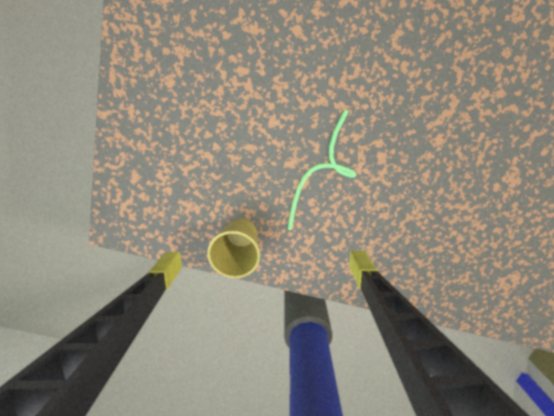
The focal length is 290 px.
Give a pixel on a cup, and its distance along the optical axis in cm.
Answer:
(235, 249), 48.6 cm

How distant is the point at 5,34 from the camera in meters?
1.204

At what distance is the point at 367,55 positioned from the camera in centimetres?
40.2

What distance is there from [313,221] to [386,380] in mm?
1742

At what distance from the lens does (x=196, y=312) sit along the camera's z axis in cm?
162.3

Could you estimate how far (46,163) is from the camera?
137.1 centimetres

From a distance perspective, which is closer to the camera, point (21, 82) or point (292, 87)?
point (292, 87)

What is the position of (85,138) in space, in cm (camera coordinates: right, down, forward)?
(-85.4, -31.0, 132.9)

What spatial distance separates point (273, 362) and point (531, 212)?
161.0cm

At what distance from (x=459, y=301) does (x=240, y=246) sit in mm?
411

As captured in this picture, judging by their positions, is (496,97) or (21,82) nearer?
(496,97)

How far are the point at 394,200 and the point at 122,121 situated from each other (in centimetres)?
43.6

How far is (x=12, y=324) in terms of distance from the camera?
1.673 m

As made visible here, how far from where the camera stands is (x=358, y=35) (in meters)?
0.395

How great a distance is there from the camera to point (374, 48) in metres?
0.399

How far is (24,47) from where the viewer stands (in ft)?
3.994

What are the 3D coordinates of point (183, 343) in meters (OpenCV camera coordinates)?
(-0.537, 0.780, 1.695)
